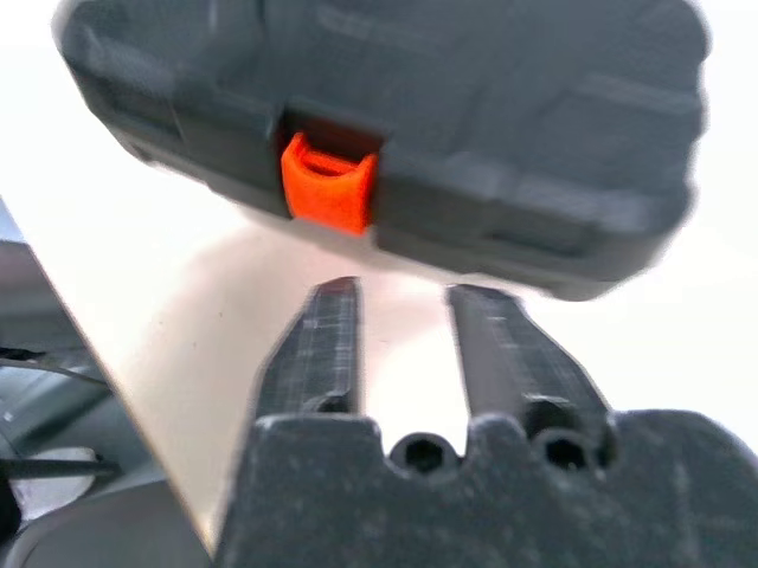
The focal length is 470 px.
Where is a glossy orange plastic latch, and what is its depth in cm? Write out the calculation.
Pixel: (327, 188)
Edge pixels: (282, 170), (369, 195)
Apparent span = sqrt((369 - 282)^2 + (195 - 170)^2) = 91 px
True span ≈ 2.8 cm
Depth = focal length * true span / apparent span = 470 * 2.8 / 91 = 14.5 cm
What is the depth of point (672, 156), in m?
0.135
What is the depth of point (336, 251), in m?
0.188
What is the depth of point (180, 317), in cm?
17.6
